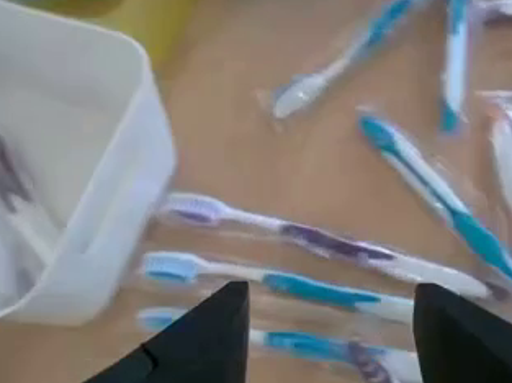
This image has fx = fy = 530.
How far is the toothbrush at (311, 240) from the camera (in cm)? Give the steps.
True size ≈ 18.3 cm
Edge pixels: (166, 202), (505, 291)
Size in pixels = sqrt((505 - 166)^2 + (291 - 202)^2) = 350 px
Distance from the camera = focal length * true size / size in pixels = 530 * 18.3 / 350 = 27.7 cm
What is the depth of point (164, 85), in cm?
32.9
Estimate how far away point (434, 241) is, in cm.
28.1
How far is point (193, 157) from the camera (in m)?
0.310
